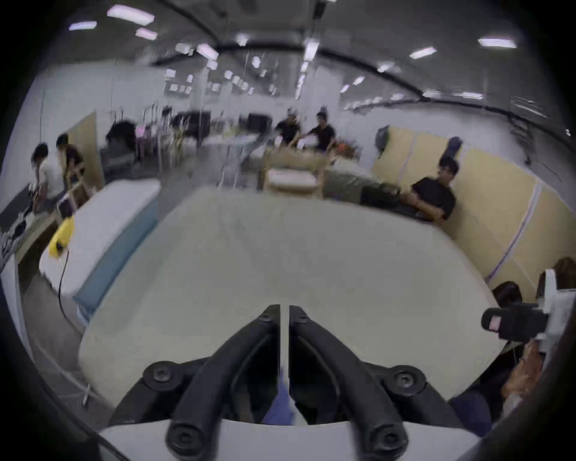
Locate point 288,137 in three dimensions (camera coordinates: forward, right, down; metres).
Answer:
(2.829, 0.011, -1.711)

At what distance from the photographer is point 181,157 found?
3.459 m

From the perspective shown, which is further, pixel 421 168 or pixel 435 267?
pixel 421 168

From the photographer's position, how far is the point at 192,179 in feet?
7.863

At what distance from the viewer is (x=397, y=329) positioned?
416 mm

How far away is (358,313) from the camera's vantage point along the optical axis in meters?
0.467

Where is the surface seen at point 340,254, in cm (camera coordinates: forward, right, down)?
(68.4, 21.5, 9.5)

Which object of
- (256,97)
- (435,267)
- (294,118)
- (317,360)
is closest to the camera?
(317,360)

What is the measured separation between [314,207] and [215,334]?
814mm

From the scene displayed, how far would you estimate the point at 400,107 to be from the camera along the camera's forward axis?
18.231ft

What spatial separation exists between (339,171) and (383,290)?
1690 mm

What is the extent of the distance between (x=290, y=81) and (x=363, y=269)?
7707 mm

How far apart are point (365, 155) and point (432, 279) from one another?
3.548m

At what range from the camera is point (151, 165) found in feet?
9.560

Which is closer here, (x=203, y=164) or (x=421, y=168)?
(x=421, y=168)

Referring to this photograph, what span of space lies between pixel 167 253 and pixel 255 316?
40.0 cm

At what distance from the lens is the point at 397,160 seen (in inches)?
90.41

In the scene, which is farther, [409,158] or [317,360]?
[409,158]

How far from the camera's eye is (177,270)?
0.485m

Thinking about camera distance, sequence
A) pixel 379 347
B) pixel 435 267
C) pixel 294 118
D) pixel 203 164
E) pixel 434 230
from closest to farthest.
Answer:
pixel 379 347 < pixel 435 267 < pixel 434 230 < pixel 294 118 < pixel 203 164

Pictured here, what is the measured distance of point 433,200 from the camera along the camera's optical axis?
1182mm

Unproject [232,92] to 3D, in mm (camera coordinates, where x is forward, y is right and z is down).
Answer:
(5434, -2354, -5894)

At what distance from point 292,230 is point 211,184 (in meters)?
2.004
